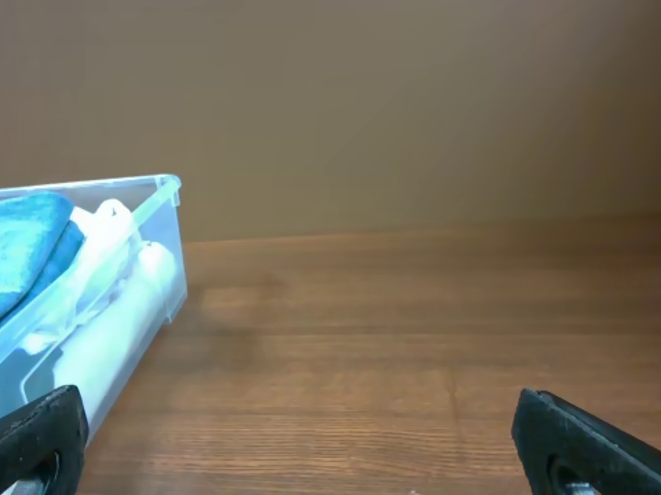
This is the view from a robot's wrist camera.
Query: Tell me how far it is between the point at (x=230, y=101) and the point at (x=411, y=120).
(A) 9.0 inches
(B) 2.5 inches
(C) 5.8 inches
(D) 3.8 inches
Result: A
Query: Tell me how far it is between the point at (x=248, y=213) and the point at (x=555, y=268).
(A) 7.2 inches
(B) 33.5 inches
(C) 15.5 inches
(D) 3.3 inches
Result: C
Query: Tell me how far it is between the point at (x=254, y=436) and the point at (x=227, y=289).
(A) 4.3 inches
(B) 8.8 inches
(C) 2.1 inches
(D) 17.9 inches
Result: B
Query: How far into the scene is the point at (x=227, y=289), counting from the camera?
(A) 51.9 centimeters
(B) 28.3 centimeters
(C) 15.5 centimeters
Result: A
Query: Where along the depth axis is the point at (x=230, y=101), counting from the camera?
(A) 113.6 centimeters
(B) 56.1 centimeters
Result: B
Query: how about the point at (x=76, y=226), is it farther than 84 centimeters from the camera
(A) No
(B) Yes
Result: A
